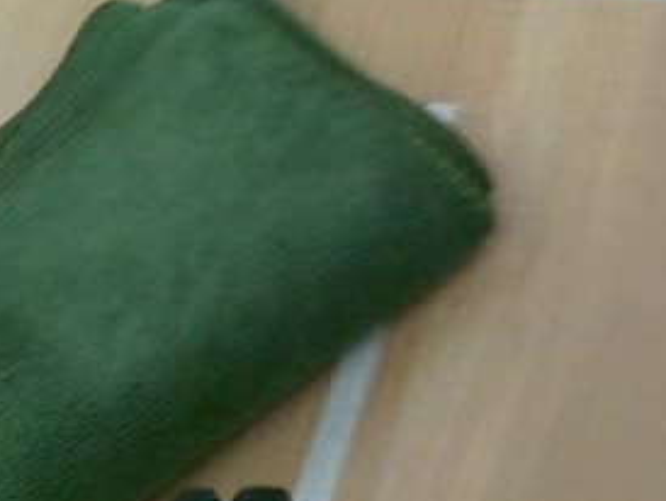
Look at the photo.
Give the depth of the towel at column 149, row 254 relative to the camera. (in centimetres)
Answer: Approx. 32.7 centimetres.
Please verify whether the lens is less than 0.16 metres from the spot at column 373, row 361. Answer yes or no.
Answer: No.
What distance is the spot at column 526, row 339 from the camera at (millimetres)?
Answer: Approx. 298 millimetres.
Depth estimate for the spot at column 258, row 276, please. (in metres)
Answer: Approx. 0.306 metres.
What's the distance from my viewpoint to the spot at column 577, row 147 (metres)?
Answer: Approx. 0.327 metres.
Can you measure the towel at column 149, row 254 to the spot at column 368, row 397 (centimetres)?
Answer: Approx. 9.1 centimetres.
